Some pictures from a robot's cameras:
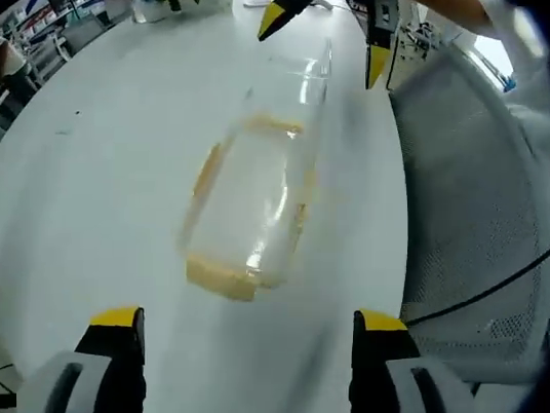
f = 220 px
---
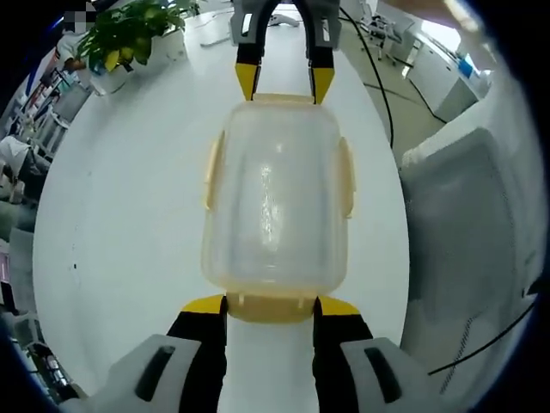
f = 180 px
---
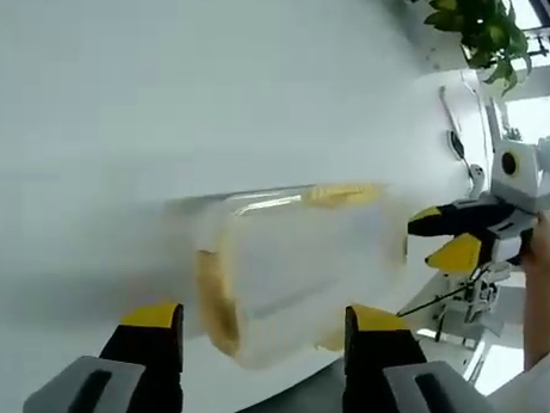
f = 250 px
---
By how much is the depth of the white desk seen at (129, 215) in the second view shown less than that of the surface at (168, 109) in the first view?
5.6 cm

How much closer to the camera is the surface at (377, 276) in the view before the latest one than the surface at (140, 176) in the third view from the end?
3.8 cm

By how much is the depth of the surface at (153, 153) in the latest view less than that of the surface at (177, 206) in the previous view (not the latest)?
5.4 cm

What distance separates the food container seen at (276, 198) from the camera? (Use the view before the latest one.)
17.3 cm

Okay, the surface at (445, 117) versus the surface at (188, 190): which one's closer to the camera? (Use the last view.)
the surface at (188, 190)

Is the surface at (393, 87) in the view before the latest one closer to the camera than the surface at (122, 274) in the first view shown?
no

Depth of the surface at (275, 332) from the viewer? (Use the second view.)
17.1 cm

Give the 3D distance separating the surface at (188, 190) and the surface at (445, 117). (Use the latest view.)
59.1 cm

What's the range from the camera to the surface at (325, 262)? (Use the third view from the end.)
19.8 cm

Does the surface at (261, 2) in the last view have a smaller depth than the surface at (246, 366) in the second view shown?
no

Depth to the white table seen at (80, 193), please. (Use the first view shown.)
20.6 cm

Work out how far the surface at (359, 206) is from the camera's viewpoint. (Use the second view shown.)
20.7 cm

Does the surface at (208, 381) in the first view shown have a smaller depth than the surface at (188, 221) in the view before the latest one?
yes

